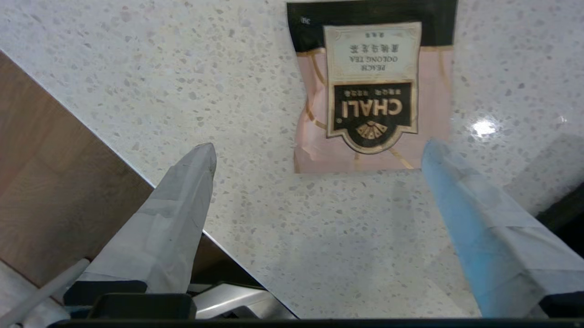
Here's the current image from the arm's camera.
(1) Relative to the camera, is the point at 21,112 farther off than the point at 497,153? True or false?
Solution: true
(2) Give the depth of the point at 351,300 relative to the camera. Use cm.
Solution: approx. 20.0 cm
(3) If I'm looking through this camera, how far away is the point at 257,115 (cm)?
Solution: approx. 17.4 cm
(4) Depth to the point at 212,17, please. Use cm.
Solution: approx. 16.3 cm
